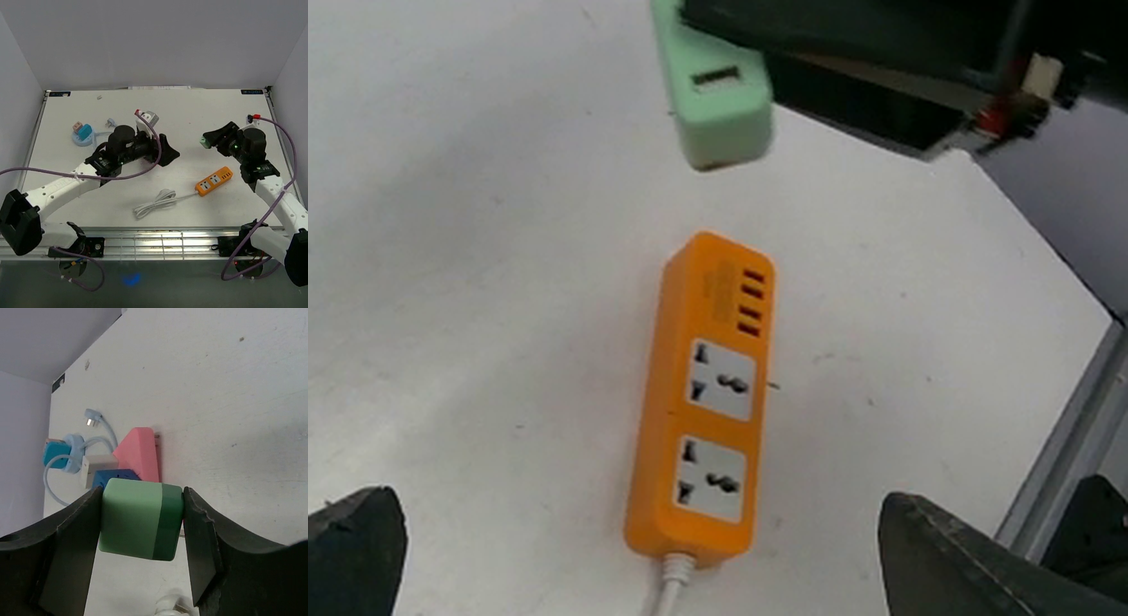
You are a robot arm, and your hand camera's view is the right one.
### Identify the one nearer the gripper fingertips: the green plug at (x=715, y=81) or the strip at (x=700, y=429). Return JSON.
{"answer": "green plug"}

